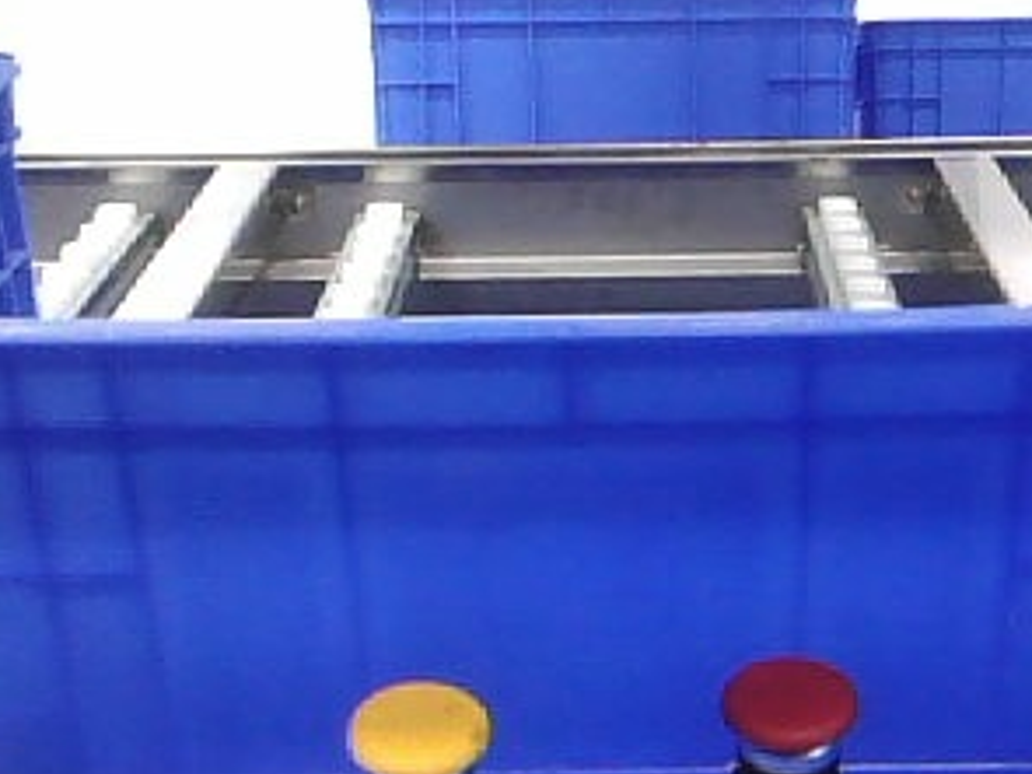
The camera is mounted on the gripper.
**Question:** The blue box near column 932, row 75 is the target. Which way does the blue crate near column 481, row 64 have to move in the image to reach it, right or left?
**Answer:** right

**Question:** If you use the yellow cap near column 418, row 733 as a reference, is the red button near column 792, row 705 on the left or the right in the photo?
**Answer:** right

**Question:** The blue crate near column 481, row 64 stays put while the red button near column 792, row 705 is moved to it. Is that move closer to the camera or farther from the camera?
**Answer:** farther

